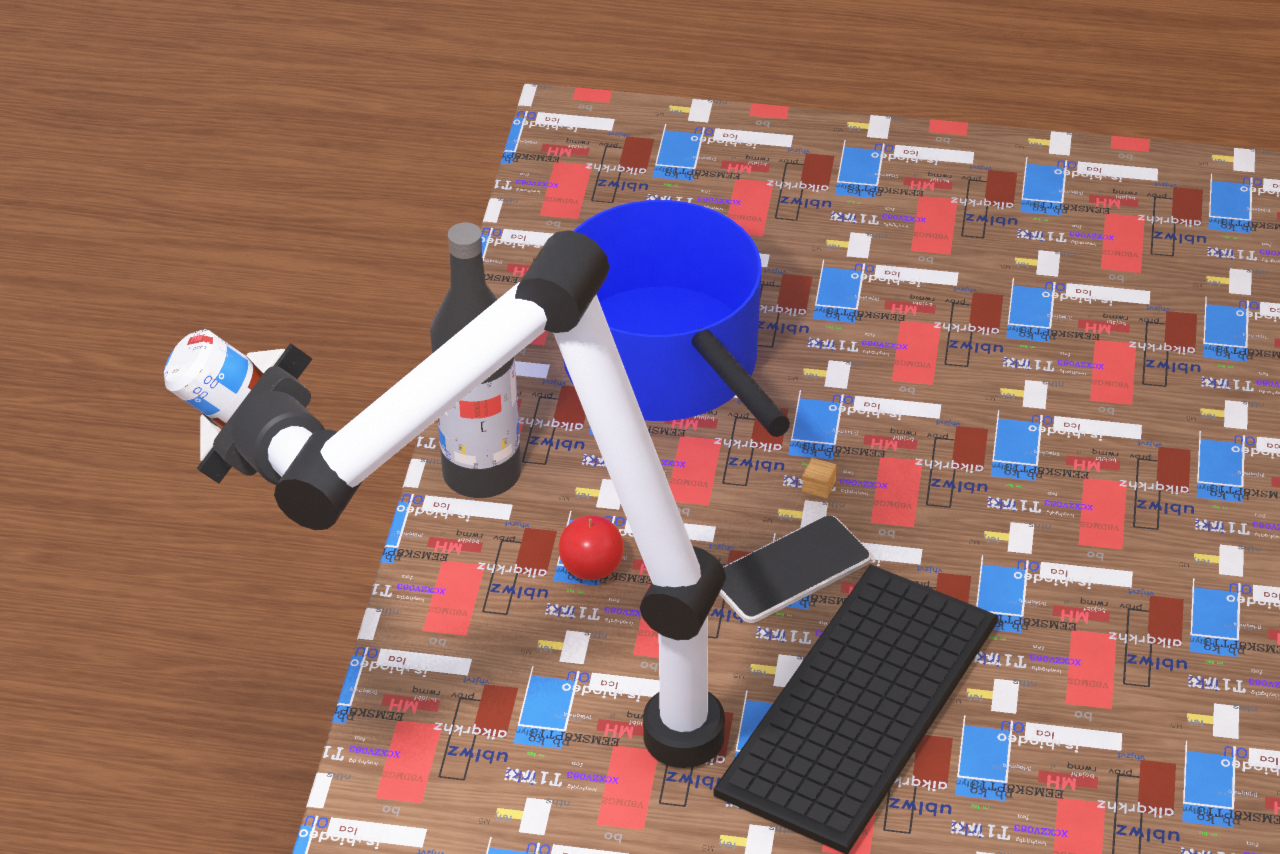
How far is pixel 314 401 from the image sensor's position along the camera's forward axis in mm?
4093

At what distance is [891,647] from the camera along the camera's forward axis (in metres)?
2.726

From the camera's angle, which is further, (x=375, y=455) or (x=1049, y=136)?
(x=1049, y=136)

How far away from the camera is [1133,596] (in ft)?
9.135

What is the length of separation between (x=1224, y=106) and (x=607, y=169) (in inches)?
62.40

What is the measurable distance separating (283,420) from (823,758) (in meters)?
0.569

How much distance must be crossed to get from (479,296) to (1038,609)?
1.920 ft

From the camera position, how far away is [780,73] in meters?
4.583

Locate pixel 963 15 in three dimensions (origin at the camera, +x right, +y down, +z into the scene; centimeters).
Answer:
(49.9, -63.5, 467.8)

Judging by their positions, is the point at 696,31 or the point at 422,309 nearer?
the point at 422,309

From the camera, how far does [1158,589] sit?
2.790 m

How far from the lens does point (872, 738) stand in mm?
2648

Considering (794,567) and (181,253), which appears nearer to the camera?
(794,567)

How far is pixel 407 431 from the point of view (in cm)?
235.9

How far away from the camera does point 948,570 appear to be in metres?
2.811

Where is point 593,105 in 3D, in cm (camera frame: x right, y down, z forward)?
(-5.1, -35.1, 330.4)

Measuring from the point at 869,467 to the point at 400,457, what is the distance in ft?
4.043
